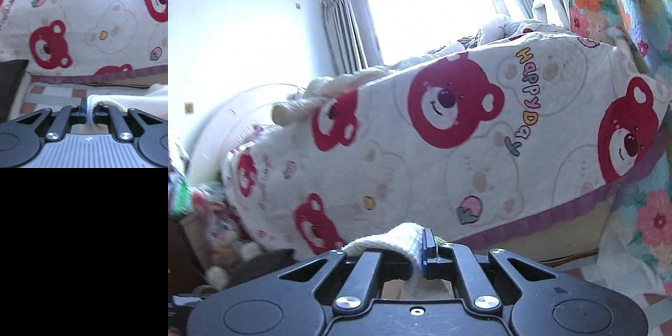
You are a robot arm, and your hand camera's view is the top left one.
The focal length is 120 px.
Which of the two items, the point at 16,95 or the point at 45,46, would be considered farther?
the point at 45,46

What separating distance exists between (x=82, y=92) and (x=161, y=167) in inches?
22.08

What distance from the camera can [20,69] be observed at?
0.493 m

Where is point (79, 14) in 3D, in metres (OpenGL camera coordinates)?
(-0.026, 0.321, -0.507)

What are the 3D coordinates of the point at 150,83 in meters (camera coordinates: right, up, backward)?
(0.376, -0.002, -0.633)

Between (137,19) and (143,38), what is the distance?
0.098 metres

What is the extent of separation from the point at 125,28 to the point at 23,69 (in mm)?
507

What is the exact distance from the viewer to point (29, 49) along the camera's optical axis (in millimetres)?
608

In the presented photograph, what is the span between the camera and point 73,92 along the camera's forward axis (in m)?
0.597

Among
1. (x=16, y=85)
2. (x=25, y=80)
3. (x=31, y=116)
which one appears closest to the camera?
(x=31, y=116)

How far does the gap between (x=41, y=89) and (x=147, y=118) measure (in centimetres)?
57.7

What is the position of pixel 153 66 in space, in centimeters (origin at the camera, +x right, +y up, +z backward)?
(37.0, 9.2, -58.1)

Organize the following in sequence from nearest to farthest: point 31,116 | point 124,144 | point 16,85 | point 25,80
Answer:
1. point 124,144
2. point 31,116
3. point 16,85
4. point 25,80

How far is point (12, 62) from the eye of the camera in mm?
511

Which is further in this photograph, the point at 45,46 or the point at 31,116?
the point at 45,46

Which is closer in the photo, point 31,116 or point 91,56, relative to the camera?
point 31,116

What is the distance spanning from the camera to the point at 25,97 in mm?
536

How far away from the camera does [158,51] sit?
1.765 feet

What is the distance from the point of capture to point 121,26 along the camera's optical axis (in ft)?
1.676

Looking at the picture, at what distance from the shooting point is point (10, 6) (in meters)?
0.501

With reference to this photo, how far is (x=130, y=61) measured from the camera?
587mm

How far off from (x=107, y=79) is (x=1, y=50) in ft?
2.094

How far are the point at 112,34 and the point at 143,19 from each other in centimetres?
17.5
